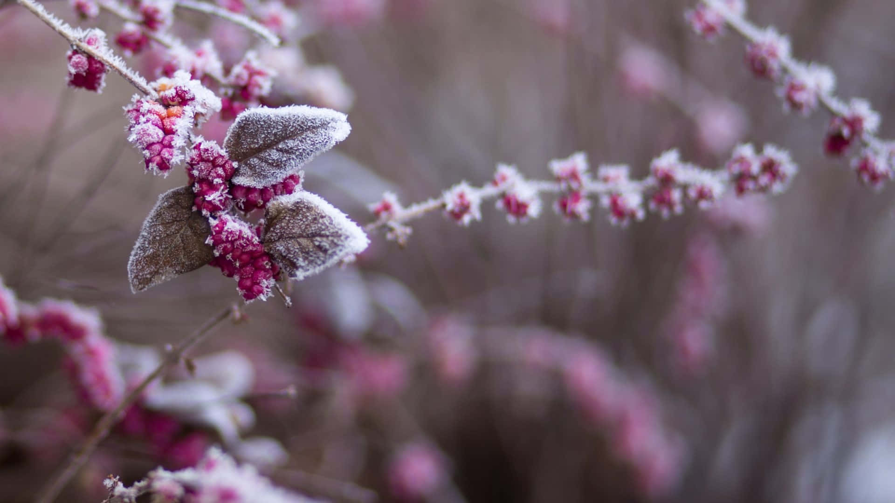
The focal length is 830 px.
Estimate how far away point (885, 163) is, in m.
0.178
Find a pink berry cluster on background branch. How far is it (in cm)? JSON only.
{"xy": [604, 183], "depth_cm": 18.2}
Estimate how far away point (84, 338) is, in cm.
20.5
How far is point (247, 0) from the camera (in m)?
0.194
